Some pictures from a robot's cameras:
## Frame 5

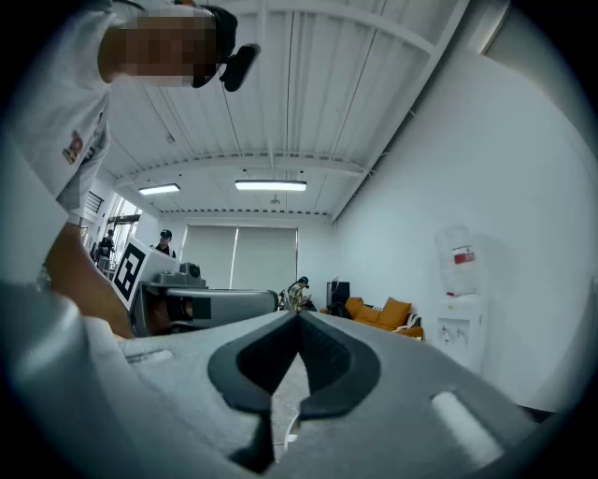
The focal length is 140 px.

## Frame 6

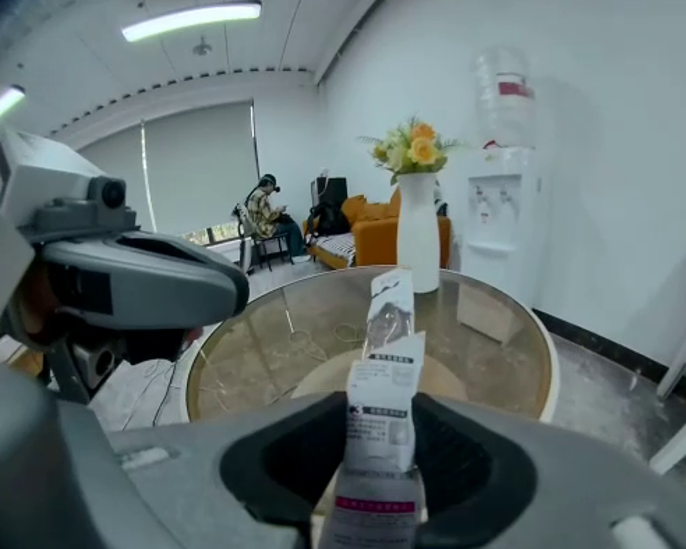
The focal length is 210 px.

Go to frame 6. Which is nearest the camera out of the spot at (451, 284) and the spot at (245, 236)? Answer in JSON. {"answer": "spot at (451, 284)"}
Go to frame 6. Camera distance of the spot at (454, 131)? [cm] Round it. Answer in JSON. {"answer_cm": 111}
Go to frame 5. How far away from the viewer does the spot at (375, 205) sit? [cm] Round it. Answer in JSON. {"answer_cm": 212}
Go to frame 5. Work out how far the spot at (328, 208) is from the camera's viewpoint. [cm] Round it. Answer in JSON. {"answer_cm": 372}
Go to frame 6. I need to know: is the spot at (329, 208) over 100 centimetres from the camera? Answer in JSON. {"answer": true}
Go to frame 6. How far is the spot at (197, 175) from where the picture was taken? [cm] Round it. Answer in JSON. {"answer_cm": 277}
